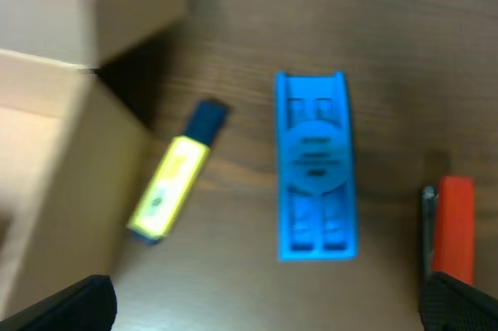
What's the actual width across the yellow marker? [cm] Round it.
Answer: 3cm.
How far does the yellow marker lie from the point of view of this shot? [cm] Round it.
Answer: 24cm.
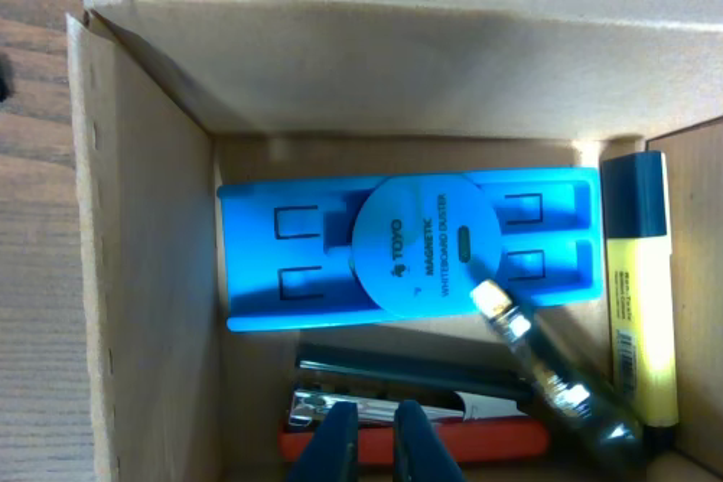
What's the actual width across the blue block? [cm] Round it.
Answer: 5cm.
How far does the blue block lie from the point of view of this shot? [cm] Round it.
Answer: 16cm.
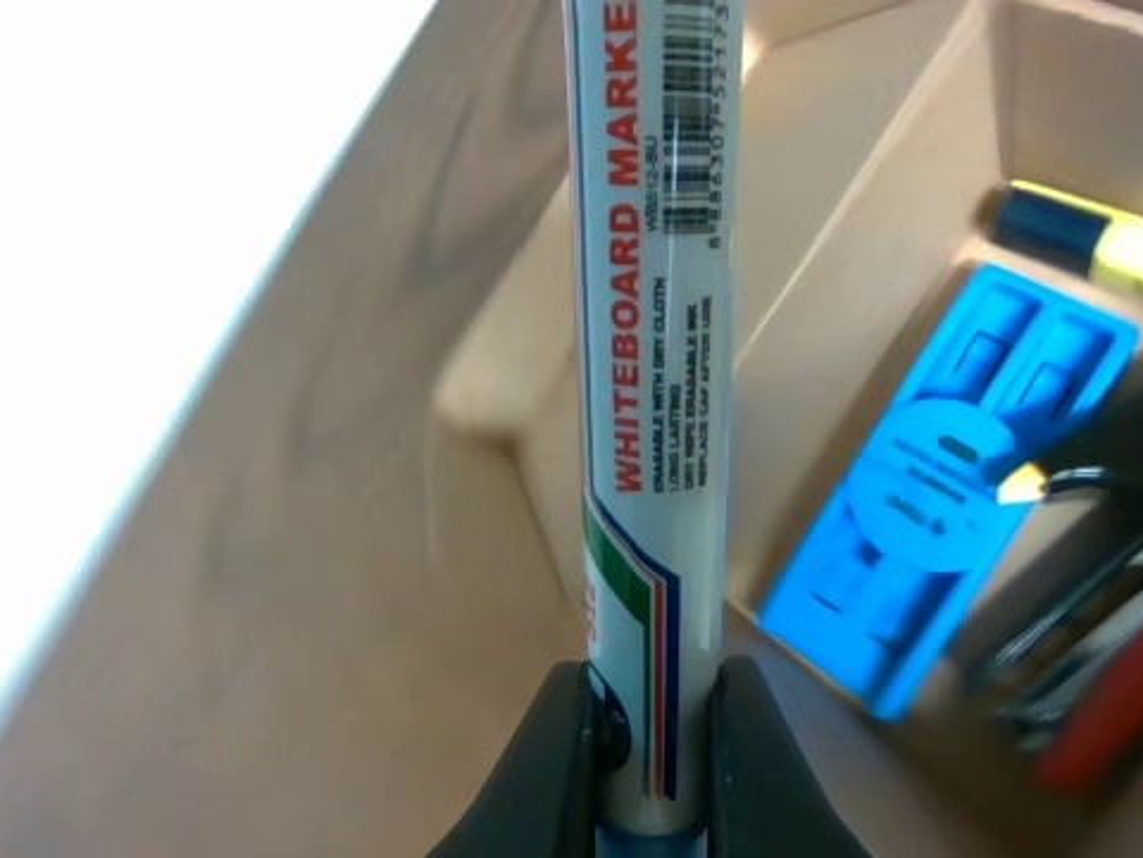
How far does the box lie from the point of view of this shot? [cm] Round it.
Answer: 20cm.
